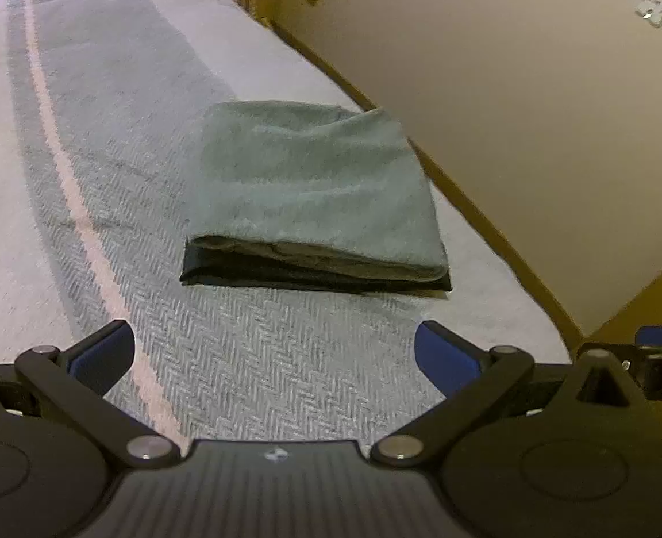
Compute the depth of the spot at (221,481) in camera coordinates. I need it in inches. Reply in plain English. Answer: Relative to the camera, the spot at (221,481) sits at a depth of 2.2 inches.
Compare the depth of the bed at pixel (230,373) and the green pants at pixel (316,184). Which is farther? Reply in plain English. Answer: Between the bed at pixel (230,373) and the green pants at pixel (316,184), the one lying at greater depth is the green pants.
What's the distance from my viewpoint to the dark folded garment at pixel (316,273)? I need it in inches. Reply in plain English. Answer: The z-distance from the camera to the dark folded garment at pixel (316,273) is 18.8 inches.
